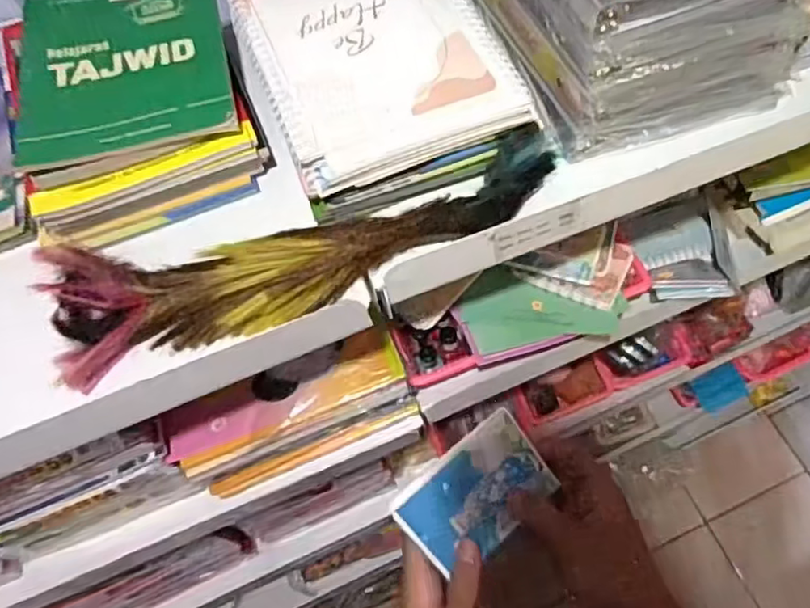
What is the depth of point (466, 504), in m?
0.418
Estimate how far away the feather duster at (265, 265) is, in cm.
41.0
